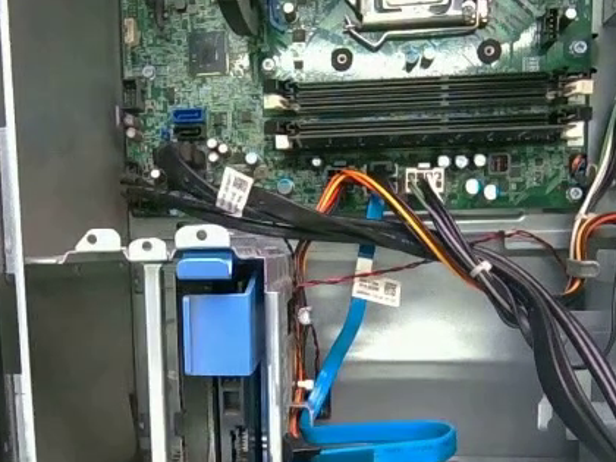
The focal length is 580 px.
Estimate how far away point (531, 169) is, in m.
0.301
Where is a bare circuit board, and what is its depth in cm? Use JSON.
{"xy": [470, 107], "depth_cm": 29.6}
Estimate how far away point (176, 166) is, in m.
0.268
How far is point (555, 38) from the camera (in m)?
0.285
